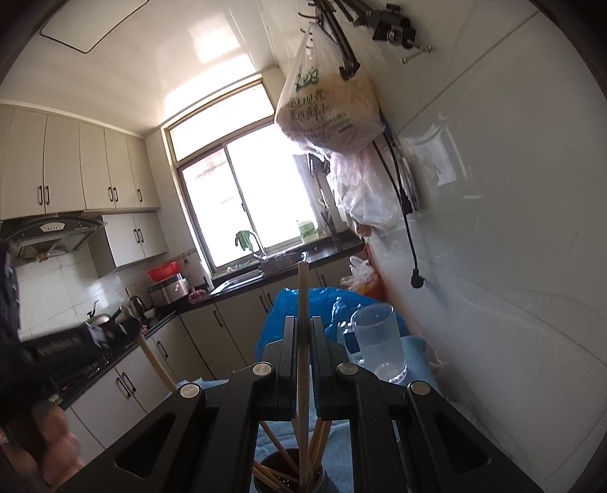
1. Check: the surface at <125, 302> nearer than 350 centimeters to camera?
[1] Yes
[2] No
1
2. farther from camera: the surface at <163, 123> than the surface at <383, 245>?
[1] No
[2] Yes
2
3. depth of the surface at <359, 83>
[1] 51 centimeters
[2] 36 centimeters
2
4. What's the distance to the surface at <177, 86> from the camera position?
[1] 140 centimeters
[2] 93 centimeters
1
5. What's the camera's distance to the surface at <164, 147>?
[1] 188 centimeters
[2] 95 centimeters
1
